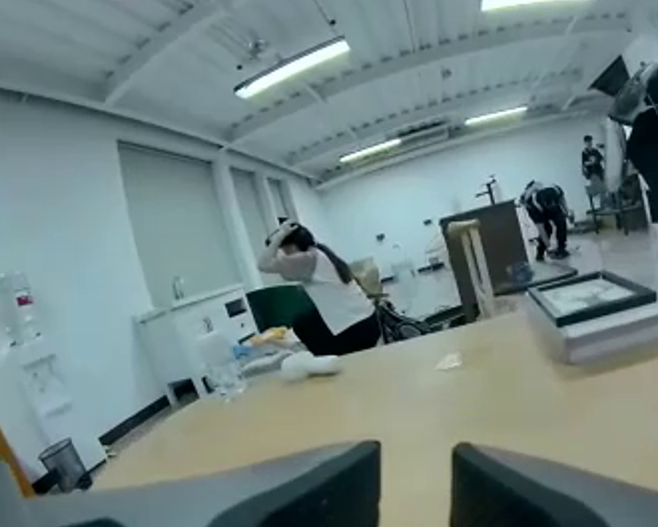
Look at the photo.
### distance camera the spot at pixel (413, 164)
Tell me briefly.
The depth is 4.83 m.

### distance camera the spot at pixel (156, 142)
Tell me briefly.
The depth is 3.32 m.

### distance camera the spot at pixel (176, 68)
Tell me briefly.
The depth is 2.69 m.

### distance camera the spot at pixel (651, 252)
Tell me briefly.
The depth is 1.79 m.

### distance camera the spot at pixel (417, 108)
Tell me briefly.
The depth is 4.69 m.

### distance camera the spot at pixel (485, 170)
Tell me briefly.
The depth is 4.42 m.

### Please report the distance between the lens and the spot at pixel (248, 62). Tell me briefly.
Maybe 2.93 m.

